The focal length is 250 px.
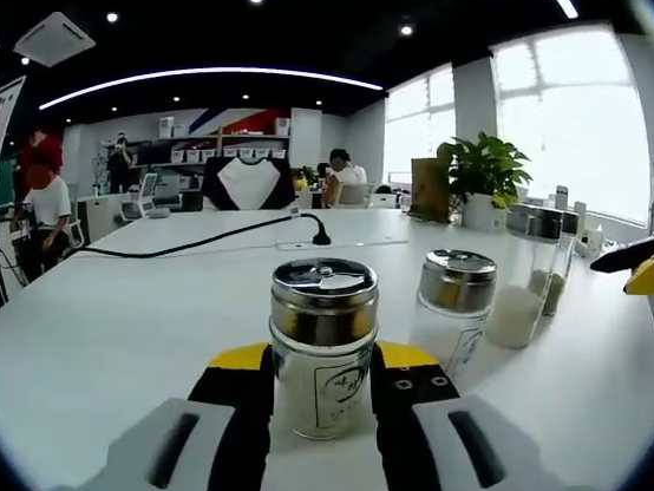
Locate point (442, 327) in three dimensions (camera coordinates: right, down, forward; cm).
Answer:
(5.9, 4.3, 11.3)

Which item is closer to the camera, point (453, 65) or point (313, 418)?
point (313, 418)

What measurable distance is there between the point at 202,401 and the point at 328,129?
5.69 meters

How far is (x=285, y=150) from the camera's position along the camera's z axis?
4778mm

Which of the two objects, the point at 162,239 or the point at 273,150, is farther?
the point at 273,150

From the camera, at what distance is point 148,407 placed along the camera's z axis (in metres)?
0.09

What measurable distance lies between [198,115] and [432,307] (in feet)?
18.42

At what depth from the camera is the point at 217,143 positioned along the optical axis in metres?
4.21

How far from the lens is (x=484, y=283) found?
0.345 ft

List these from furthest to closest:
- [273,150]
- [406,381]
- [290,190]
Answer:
[273,150]
[290,190]
[406,381]

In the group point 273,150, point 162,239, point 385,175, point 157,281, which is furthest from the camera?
point 273,150

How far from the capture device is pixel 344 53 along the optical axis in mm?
2810

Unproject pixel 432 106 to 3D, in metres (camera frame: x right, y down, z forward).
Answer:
(1.502, -1.938, 2.875)

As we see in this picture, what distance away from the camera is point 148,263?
0.32 meters

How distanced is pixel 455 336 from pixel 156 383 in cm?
18.2

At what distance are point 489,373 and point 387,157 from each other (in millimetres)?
4377

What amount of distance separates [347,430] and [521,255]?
170mm

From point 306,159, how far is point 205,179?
4.14m

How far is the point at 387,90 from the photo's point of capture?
365.2 cm

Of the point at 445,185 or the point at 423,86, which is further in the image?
the point at 423,86

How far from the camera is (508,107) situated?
1.77 meters

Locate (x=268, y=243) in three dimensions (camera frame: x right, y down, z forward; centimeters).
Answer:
(-11.5, -0.3, 48.1)

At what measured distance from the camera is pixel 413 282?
1.032 feet
